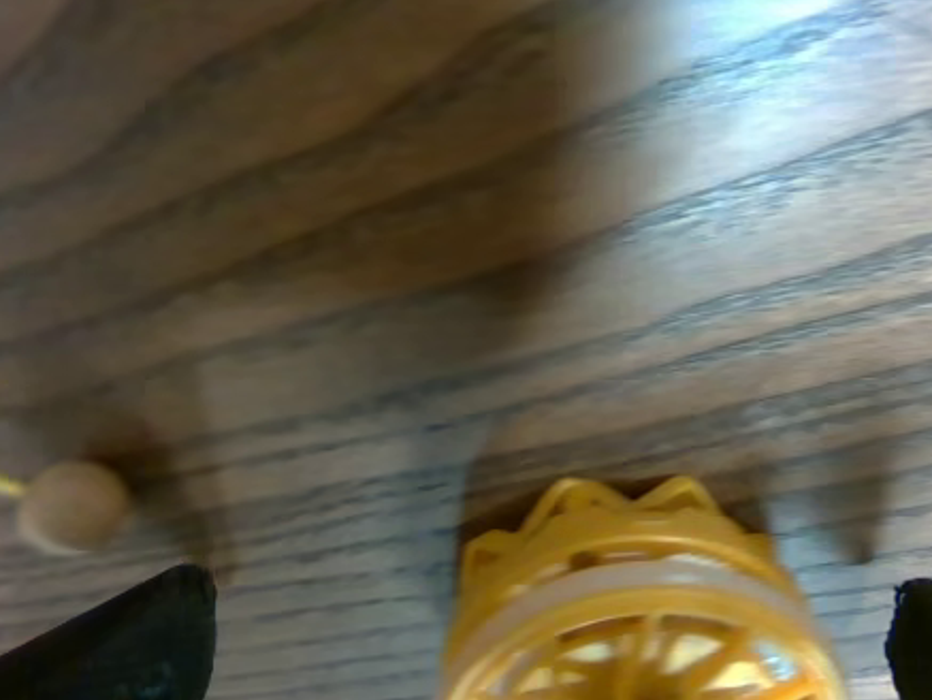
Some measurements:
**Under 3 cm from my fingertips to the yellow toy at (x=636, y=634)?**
yes

